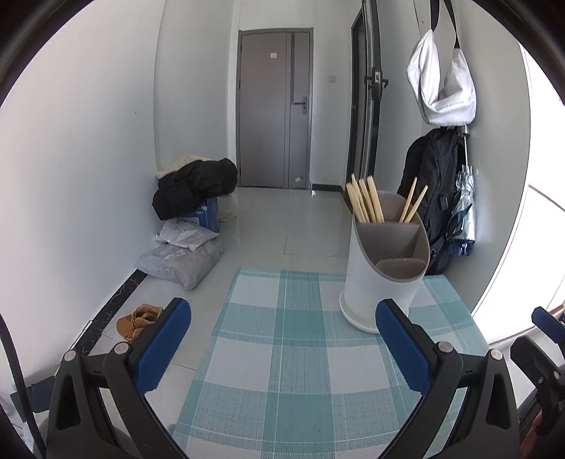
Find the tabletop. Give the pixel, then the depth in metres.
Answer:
[318,381], 0.212 metres

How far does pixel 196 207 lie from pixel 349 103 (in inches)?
75.00

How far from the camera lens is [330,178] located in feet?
7.942

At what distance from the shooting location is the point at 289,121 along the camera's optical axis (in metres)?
2.147

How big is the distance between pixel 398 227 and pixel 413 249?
1.73 inches

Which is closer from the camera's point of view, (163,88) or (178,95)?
(163,88)

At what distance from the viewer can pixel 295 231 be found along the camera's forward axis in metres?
1.517

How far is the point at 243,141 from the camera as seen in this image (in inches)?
90.55

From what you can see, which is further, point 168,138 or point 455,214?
point 168,138

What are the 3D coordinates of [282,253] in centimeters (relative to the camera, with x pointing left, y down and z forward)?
(0.1, 7.2, 126.5)

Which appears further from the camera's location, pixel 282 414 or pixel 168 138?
pixel 168 138

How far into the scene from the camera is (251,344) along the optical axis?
0.260m

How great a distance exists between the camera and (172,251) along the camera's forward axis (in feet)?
3.299

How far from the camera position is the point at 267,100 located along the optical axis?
2.042 meters

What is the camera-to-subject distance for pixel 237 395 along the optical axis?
19.1 centimetres

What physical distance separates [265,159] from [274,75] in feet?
3.353

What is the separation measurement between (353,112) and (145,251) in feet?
6.890

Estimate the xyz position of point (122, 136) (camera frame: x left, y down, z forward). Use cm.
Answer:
(73.5, -48.0, 71.1)
